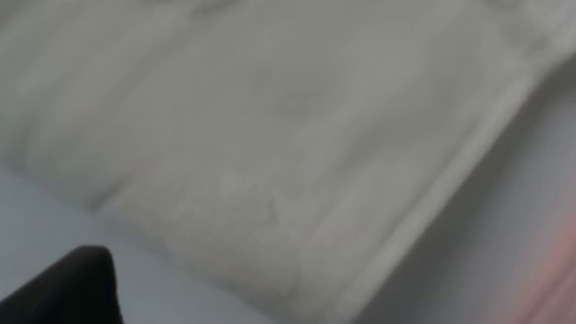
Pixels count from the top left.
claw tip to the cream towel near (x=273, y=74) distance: 68 millimetres.
